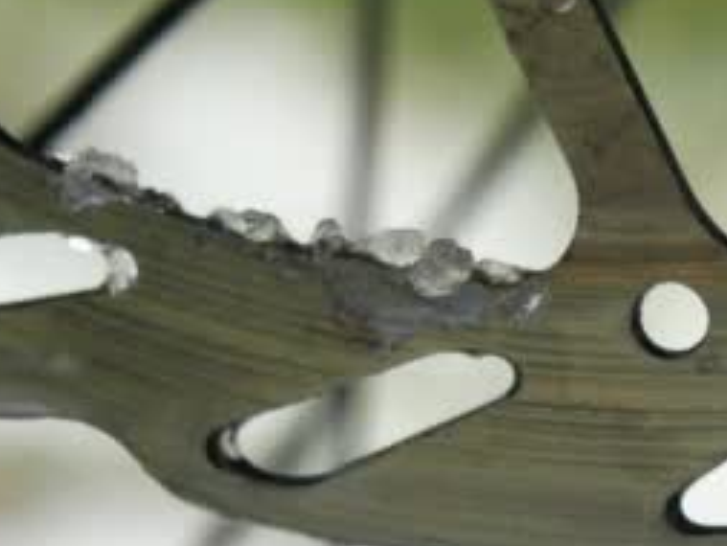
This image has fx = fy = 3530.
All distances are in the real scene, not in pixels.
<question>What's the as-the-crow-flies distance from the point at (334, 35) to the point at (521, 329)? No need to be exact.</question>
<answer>approx. 4 in</answer>
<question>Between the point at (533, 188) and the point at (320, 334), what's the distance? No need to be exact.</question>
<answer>approx. 3 in</answer>
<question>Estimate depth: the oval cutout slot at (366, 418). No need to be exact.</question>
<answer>approx. 7 in</answer>
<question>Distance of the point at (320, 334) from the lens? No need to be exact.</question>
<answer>approx. 4 in</answer>
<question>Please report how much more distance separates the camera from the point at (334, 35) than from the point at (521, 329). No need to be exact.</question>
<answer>approx. 3 in</answer>
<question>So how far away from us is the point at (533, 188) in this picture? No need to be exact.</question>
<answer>approx. 7 in</answer>
